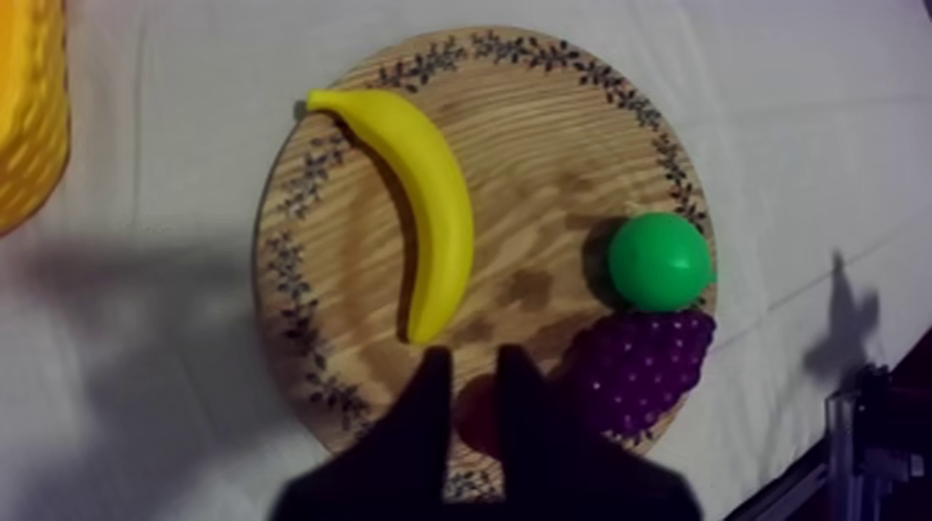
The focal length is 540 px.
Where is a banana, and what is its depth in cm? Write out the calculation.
Pixel: (393, 128)
Endpoints: (362, 91), (457, 308)
Size in the image = sqrt((457 - 362)**2 + (308 - 91)**2) = 237 px
Real size ~ 13.3 cm
Distance = focal length * real size / size in the image = 540 * 13.3 / 237 = 30.3 cm
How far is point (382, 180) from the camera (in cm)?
31.7
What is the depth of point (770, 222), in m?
0.428
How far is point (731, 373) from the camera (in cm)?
39.9
